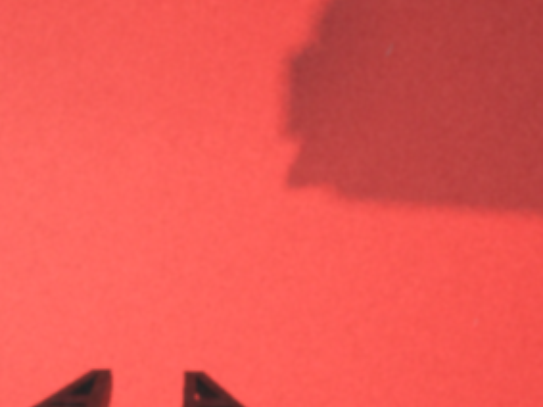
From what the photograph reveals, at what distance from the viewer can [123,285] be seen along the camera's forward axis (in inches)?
7.32

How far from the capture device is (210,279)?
0.188m

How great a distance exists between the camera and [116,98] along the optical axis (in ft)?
0.553

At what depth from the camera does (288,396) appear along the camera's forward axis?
0.668 ft

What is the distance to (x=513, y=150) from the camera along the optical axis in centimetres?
18.3

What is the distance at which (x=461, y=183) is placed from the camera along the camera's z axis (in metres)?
0.185
